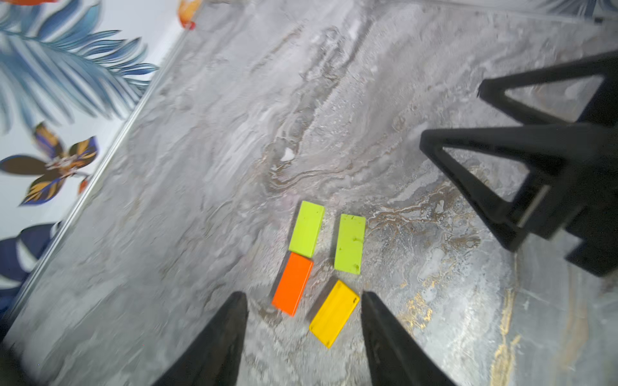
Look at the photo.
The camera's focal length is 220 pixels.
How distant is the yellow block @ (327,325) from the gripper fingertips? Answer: 6.7 inches
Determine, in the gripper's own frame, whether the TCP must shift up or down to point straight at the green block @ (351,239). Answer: down
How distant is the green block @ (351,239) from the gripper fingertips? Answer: 6.4 inches
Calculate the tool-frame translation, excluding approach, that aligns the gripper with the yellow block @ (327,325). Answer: right 1.0 inches and down 5.8 inches
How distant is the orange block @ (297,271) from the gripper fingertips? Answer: 6.5 inches
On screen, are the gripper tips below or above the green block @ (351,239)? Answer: below
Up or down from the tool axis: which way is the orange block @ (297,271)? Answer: down
